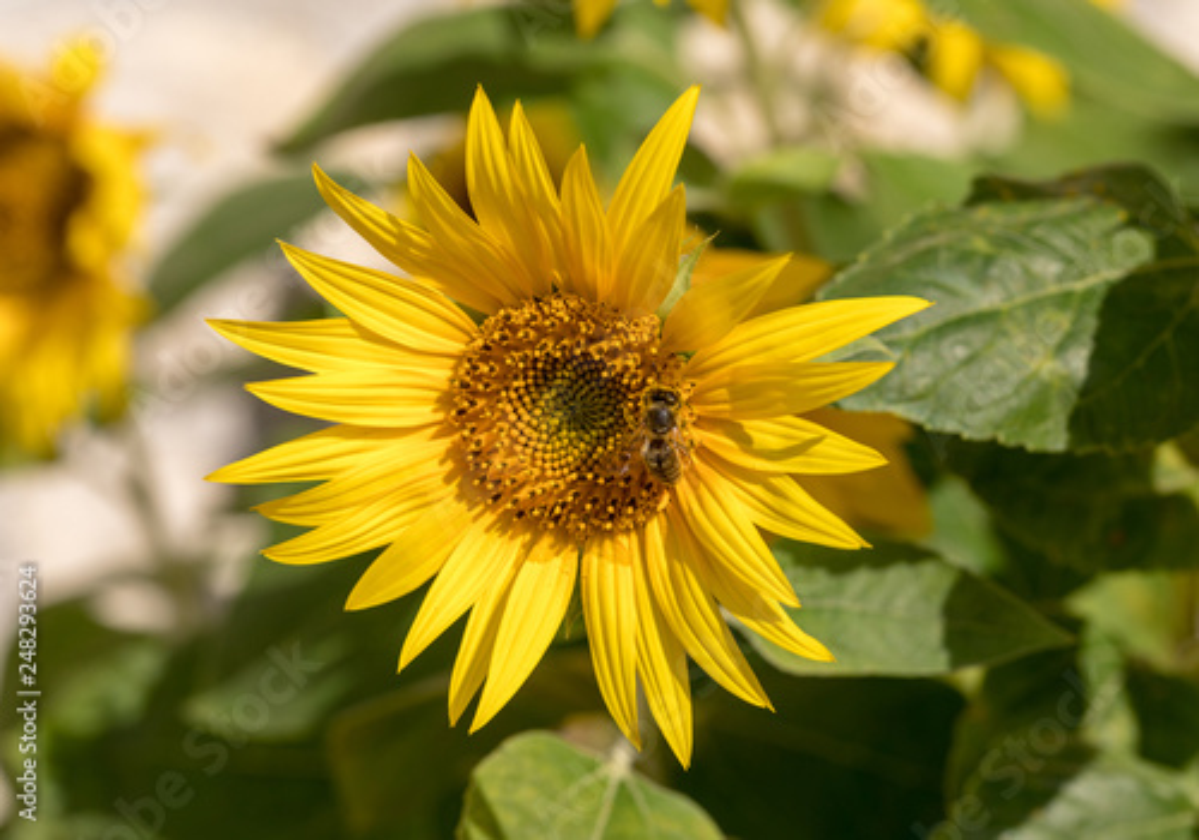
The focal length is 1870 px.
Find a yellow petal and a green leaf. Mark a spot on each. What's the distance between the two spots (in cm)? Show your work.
Yellow petal: at (324, 346), depth ~ 27.0 cm
Green leaf: at (996, 315), depth ~ 27.6 cm
Gap across the image ~ 9.8 cm
Depth gap = 27.6 - 27.0 = 0.6 cm
Straight-line distance = sqrt(gap across the image**2 + depth gap**2) = sqrt(9.8**2 + 0.6**2) = 9.8 cm
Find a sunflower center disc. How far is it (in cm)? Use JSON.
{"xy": [562, 414], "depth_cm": 28.4}
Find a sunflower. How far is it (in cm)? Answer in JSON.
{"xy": [562, 426], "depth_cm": 28.4}
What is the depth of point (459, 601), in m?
0.264
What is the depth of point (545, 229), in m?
0.262
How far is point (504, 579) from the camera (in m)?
0.267
